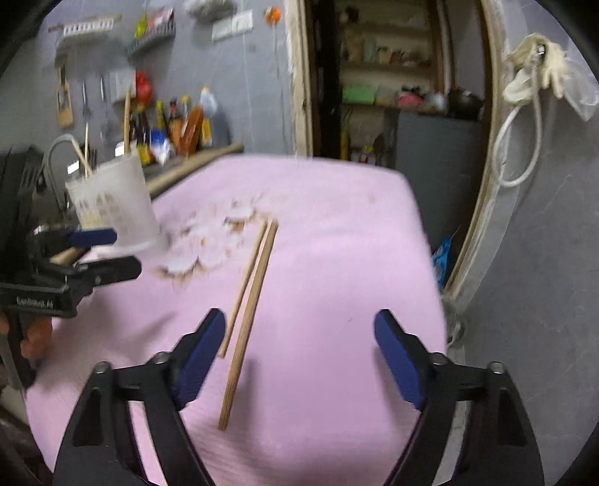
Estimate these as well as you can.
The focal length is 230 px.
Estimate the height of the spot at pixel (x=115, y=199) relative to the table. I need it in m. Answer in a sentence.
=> Relative to the table, the height of the spot at pixel (x=115, y=199) is 0.085 m.
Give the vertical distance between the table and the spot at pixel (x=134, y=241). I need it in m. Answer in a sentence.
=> The spot at pixel (x=134, y=241) is 0.027 m above the table.
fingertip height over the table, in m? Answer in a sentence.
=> The tool tip's height over the table is 0.037 m.
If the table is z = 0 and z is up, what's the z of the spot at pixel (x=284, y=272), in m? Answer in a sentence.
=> The spot at pixel (x=284, y=272) is 0.000 m above the table.
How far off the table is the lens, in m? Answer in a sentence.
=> The camera is 0.145 m above the table.
